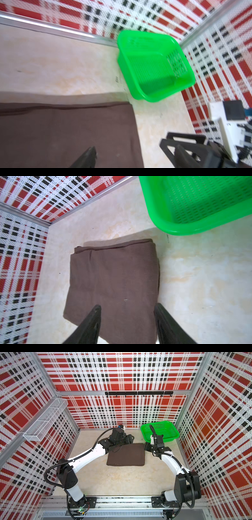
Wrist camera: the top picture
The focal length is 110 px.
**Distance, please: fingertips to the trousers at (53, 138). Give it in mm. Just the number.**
250

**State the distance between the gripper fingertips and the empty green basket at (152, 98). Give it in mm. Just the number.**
263

